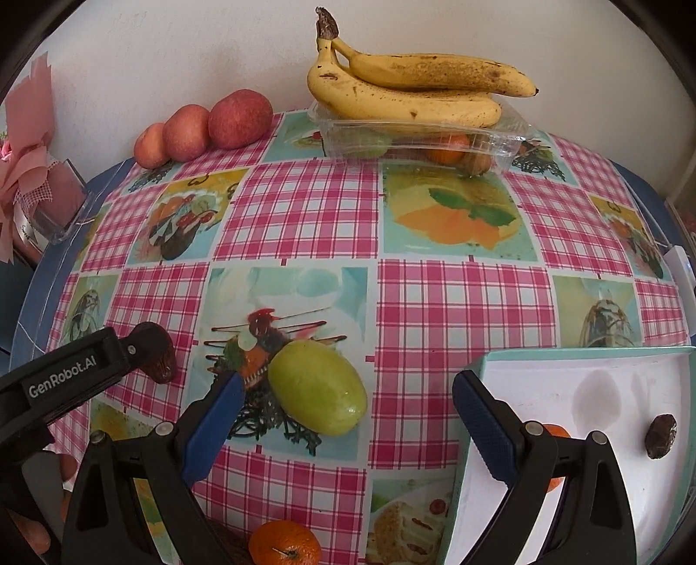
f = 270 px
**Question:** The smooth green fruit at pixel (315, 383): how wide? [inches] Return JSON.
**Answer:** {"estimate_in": 1.8}

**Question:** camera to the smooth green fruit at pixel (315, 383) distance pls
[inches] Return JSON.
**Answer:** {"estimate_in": 4.3}

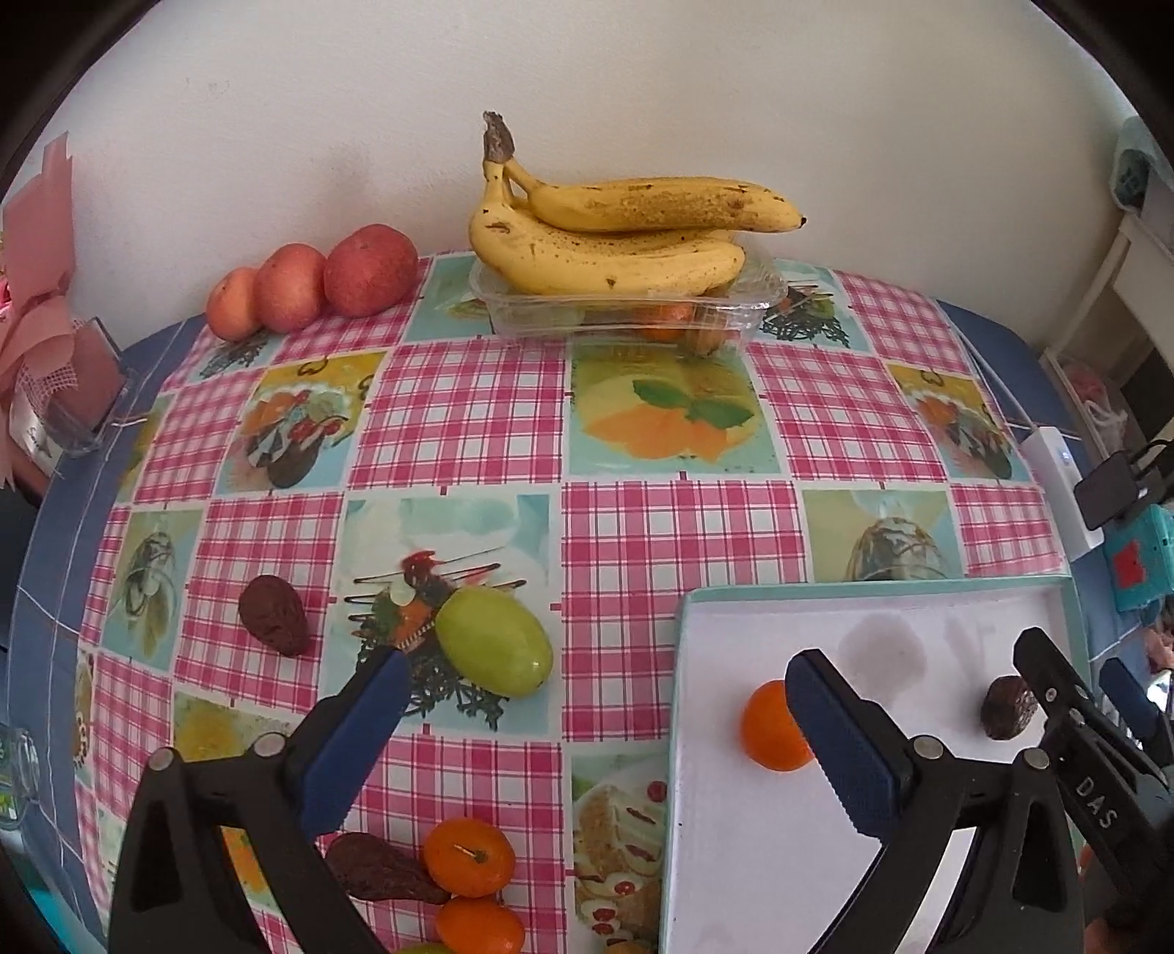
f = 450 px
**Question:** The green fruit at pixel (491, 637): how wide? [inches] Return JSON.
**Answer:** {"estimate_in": 1.9}

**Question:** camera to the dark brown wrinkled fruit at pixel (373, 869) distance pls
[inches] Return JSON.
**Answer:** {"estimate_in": 4.7}

